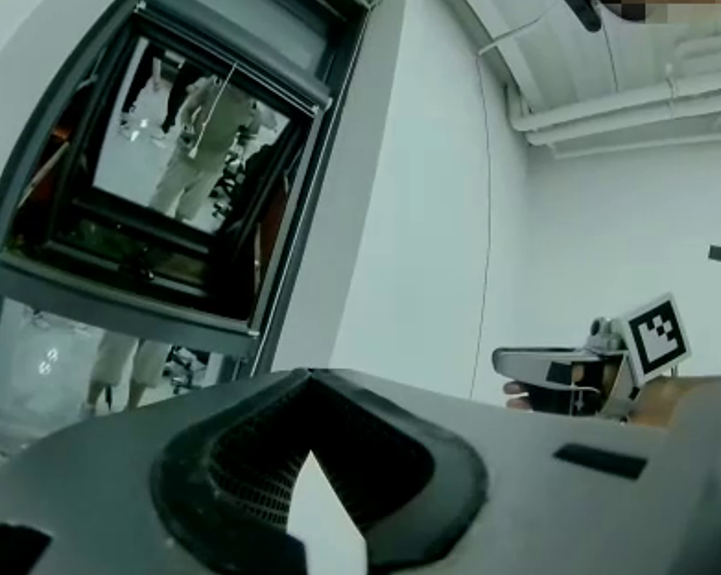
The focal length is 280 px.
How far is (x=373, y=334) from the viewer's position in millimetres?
713

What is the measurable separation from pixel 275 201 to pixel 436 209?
54.9 cm

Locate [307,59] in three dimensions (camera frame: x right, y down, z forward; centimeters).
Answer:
(-22.4, -109.1, 104.5)

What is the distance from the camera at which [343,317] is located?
64.1 cm

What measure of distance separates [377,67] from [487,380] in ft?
4.715

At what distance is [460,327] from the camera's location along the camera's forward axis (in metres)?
1.061

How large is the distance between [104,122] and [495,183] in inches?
70.21

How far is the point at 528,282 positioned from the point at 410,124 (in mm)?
1462

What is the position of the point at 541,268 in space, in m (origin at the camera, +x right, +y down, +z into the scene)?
(1.193, -0.091, 1.733)

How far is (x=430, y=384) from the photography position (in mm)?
943

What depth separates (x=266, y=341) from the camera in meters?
0.779

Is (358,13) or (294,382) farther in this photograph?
(358,13)

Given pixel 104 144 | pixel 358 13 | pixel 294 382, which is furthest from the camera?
pixel 358 13

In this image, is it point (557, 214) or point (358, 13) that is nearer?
point (358, 13)

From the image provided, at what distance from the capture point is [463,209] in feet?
3.387

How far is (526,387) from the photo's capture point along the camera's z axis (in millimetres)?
308

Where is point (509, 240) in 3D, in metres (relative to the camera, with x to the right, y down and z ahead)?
(0.822, -0.232, 1.460)

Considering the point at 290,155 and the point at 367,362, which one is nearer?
the point at 367,362

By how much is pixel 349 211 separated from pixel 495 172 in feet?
3.304

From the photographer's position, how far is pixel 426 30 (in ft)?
2.812

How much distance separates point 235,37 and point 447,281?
1.058 metres

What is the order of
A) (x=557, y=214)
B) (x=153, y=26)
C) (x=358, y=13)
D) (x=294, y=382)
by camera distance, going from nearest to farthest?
(x=294, y=382), (x=153, y=26), (x=358, y=13), (x=557, y=214)

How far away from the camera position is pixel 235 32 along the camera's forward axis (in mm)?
574
